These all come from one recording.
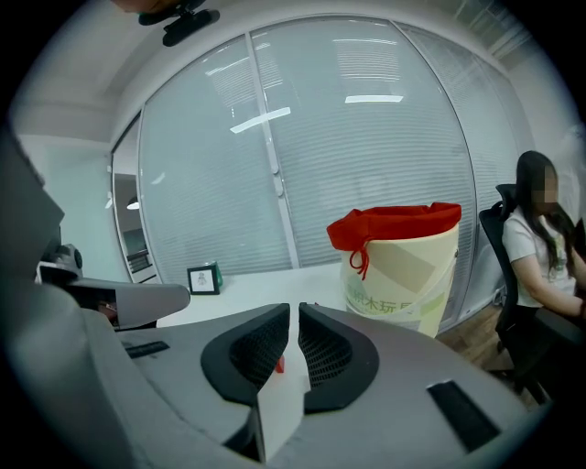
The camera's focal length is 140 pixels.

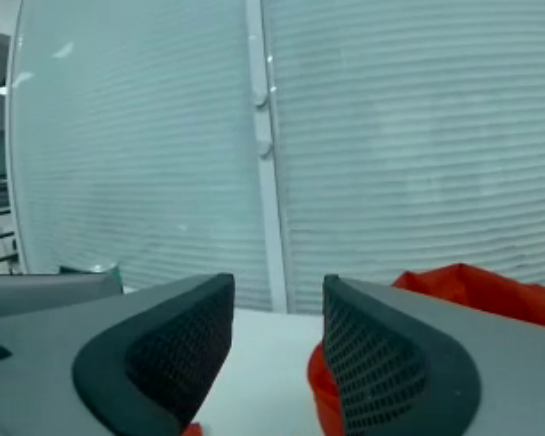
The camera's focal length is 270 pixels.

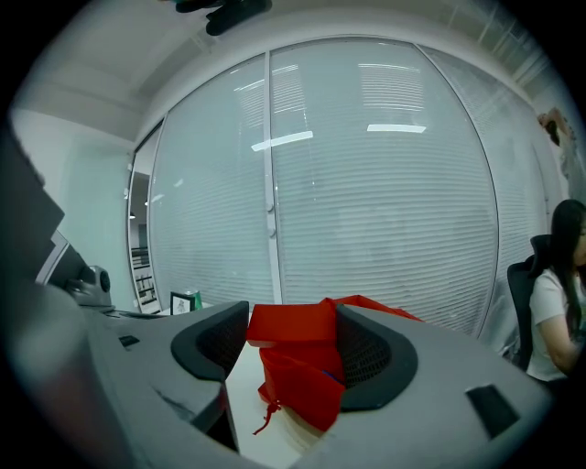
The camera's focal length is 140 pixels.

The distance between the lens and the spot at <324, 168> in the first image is four hundred ninety-nine millimetres.
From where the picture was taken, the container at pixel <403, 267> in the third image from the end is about one hundred four millimetres away.
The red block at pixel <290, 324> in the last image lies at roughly one hundred two millimetres from the camera.
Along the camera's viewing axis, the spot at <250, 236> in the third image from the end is five hundred ninety-nine millimetres out.
